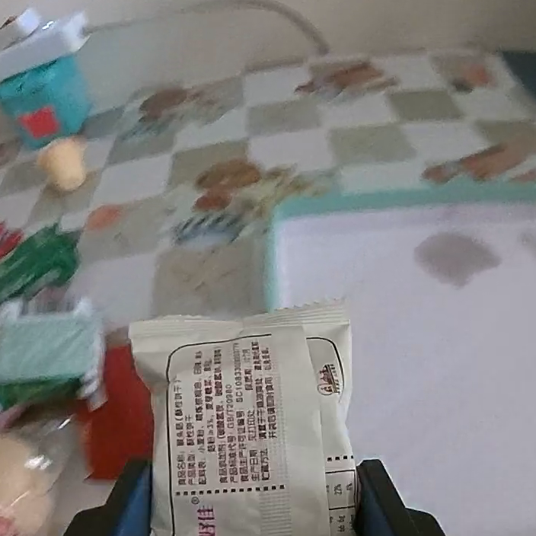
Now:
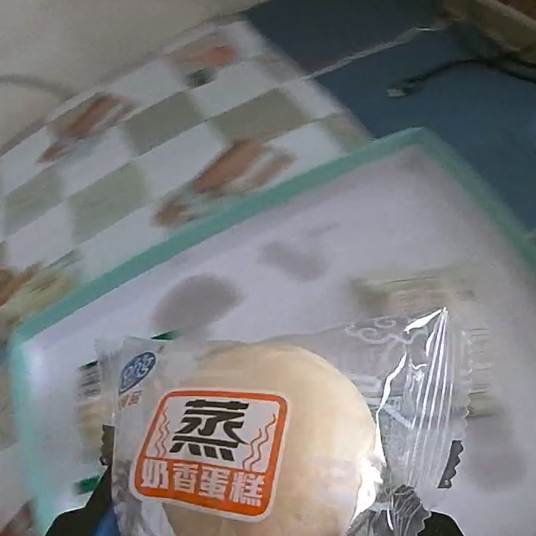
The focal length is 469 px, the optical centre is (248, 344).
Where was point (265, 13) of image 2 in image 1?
[518, 59]
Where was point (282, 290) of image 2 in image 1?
[535, 270]
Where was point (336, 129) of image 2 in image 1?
out of view
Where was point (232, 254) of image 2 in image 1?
[494, 227]
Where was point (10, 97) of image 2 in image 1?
[275, 27]
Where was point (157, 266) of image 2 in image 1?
[434, 206]
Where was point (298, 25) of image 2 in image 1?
out of view
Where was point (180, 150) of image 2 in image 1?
[445, 132]
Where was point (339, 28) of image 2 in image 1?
out of view
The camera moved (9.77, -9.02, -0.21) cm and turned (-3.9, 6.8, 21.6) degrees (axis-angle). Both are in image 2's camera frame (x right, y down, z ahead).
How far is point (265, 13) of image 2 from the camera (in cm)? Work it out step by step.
Match in image 1: (518, 59)
Lens distortion: too large to triangulate
Depth ~ 40.6 cm
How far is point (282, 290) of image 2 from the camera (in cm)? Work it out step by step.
Match in image 1: (535, 270)
Lens distortion: too large to triangulate
Depth ~ 26.7 cm
